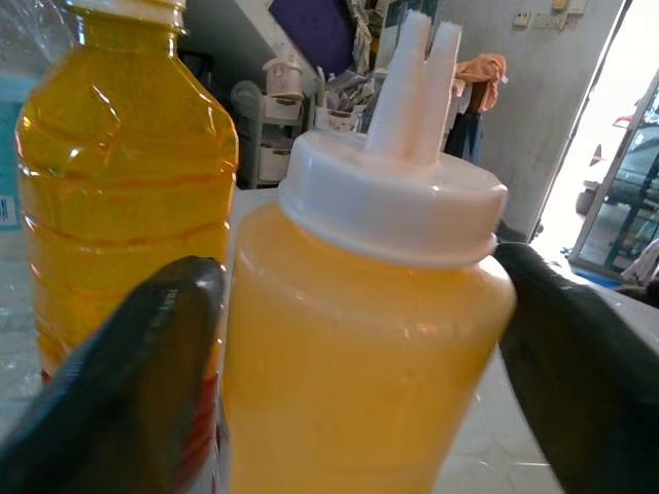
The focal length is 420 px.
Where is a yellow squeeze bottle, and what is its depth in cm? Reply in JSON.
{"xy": [374, 301], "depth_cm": 6.5}
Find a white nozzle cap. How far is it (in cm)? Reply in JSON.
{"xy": [392, 206], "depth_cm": 6.2}
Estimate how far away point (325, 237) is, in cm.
6.7
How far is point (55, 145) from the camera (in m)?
0.105
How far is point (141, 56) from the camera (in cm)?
11.1
